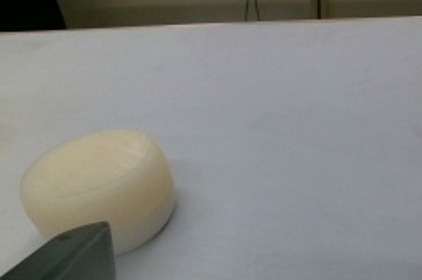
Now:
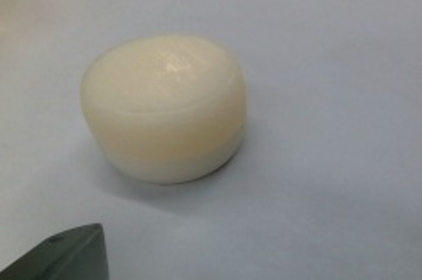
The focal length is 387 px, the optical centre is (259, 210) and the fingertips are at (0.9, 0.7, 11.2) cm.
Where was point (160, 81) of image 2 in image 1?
[87, 168]
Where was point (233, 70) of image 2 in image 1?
[151, 149]
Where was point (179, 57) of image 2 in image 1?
[104, 147]
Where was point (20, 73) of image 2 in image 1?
out of view
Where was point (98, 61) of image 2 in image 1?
[35, 162]
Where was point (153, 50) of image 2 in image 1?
[81, 146]
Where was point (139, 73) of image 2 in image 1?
[69, 166]
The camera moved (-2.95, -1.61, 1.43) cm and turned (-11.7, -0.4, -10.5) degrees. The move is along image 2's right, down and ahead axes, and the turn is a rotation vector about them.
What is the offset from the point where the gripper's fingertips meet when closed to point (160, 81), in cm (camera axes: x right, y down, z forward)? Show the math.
Same point in image 1: (87, 168)
Lens distortion: small
Without the rotation = (87, 168) rotated by (11.7, 0.4, 10.5) degrees = (100, 53)
Parallax in x = 100 − 160 = -60 px
Pixels from centre = 100 − 259 = -159 px
Depth = (focal length × move right − pixels from centre × move ahead) ÷ parallax = (387 × (-2.95) − (-159) × 1.43) ÷ (-60) = (-1141.65 − (-227.37)) ÷ (-60) = -914.28 ÷ (-60) = 15.2 cm
Right of the camera = (x − centre x) × depth ÷ focal length = (160 − 259) × 15.2 ÷ 387 = -3.9 cm
Down from the camera = (y − centre y) × depth ÷ focal length = (81 − 210) × 15.2 ÷ 387 = -5.1 cm
Offset = (right, down, depth) − fingertips = (-3.9, -5.1, 15.2) − (0.9, 0.7, 11.2) = (-4.8, -5.8, 4.0) cm
Is that point where the fingertips would close? no
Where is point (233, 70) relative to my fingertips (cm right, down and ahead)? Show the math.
Same point in image 1: (151, 149)
Lens distortion: small
Without the rotation = (151, 149) rotated by (11.7, 0.4, 10.5) degrees = (169, 45)
Parallax in x = 169 − 233 = -64 px
Pixels from centre = 169 − 259 = -90 px
Depth = (focal length × move right − pixels from centre × move ahead) ÷ parallax = (387 × (-2.95) − (-90) × 1.43) ÷ (-64) = (-1141.65 − (-128.7)) ÷ (-64) = -1012.95 ÷ (-64) = 15.8 cm
Right of the camera = (x − centre x) × depth ÷ focal length = (233 − 259) × 15.8 ÷ 387 = -1.1 cm
Down from the camera = (y − centre y) × depth ÷ focal length = (70 − 210) × 15.8 ÷ 387 = -5.7 cm
Offset = (right, down, depth) − fingertips = (-1.1, -5.7, 15.8) − (0.9, 0.7, 11.2) = (-2.0, -6.4, 4.6) cm
Is that point where the fingertips would close? no
